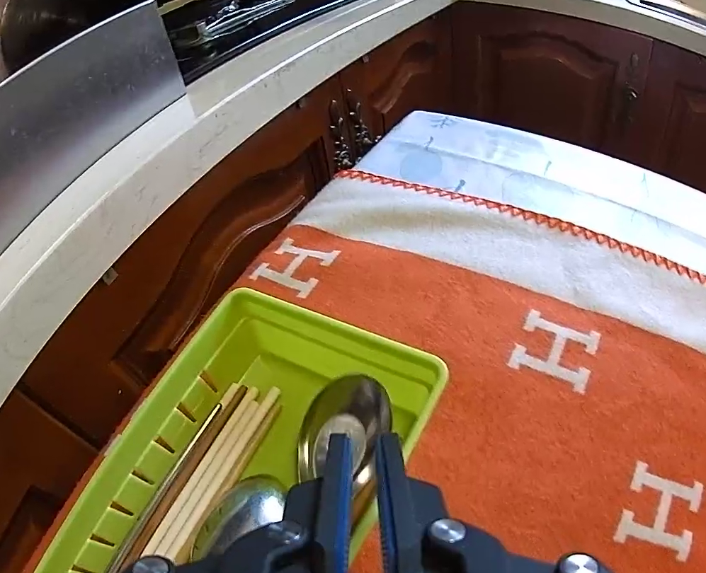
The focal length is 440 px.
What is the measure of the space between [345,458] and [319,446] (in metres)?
0.079

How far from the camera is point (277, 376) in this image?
0.230 meters

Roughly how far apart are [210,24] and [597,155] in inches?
18.03

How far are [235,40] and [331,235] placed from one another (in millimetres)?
264

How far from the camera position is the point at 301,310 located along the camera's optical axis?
20.3 centimetres

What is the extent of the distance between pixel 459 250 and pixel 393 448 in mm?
195

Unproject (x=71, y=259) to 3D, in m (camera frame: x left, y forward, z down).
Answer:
(0.156, 0.204, -0.019)

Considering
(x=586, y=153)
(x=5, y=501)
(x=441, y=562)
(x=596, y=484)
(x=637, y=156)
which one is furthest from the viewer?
(x=637, y=156)

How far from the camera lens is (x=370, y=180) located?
0.344 m

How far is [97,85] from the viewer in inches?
9.22

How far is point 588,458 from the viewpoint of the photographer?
17.7cm

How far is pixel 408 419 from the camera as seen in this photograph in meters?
0.202

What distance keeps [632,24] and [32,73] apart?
77.4cm

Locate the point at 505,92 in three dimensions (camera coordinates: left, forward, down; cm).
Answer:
(-28.2, 72.1, -37.2)

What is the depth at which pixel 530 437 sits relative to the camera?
191mm

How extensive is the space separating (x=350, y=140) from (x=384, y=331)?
306 mm

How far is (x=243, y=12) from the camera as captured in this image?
1.571 feet

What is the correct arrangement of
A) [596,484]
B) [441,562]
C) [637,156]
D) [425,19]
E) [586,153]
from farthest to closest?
[637,156] → [425,19] → [586,153] → [596,484] → [441,562]

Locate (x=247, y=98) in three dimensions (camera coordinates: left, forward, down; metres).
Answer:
(0.078, 0.296, -0.142)

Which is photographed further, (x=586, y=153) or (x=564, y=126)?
(x=564, y=126)

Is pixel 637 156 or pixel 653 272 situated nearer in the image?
pixel 653 272

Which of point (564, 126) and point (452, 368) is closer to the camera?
point (452, 368)

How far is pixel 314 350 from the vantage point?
215mm
